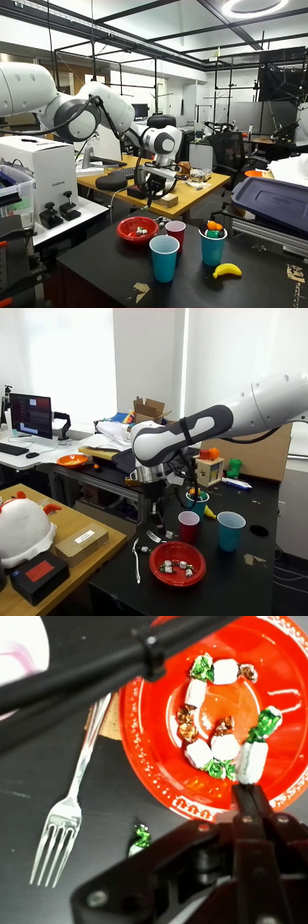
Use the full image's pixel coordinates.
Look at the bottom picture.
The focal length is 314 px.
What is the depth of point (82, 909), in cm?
8.1
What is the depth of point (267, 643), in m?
0.259
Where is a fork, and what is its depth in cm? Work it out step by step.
Position in the image: (64, 813)
Edges: (39, 885), (109, 701)
Apparent span = √((109 - 39)² + (885 - 701)²) = 197 px
Real span ≈ 16.6 cm
Distance = focal length × real span / apparent span = 314 × 16.6 / 197 = 26.5 cm
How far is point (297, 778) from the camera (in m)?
0.267
